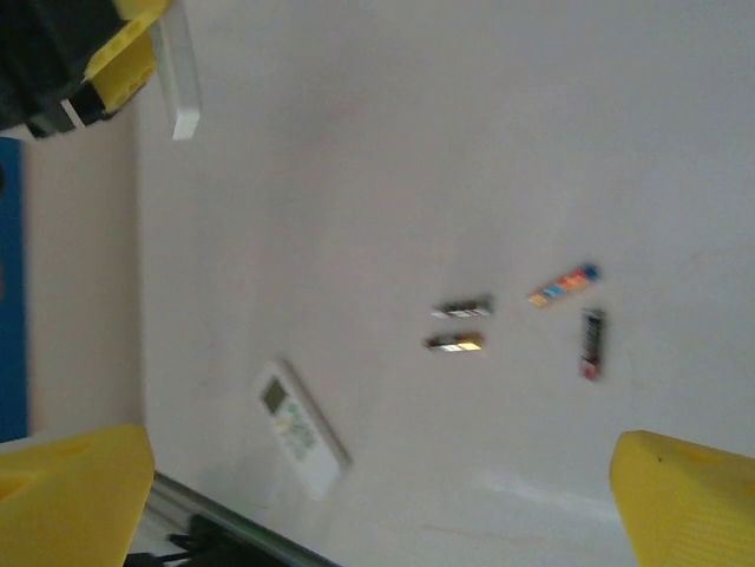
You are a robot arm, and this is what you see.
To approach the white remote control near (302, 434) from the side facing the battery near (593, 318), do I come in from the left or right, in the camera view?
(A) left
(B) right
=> (B) right
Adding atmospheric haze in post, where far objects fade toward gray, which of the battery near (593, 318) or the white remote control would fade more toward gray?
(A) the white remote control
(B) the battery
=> (A) the white remote control
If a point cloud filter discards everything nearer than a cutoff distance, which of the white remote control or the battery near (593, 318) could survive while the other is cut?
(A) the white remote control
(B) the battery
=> (A) the white remote control
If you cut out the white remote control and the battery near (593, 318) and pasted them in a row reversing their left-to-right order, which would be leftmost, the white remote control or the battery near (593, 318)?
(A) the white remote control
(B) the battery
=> (B) the battery
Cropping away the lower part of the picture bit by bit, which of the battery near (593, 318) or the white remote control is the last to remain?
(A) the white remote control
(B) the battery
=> (B) the battery
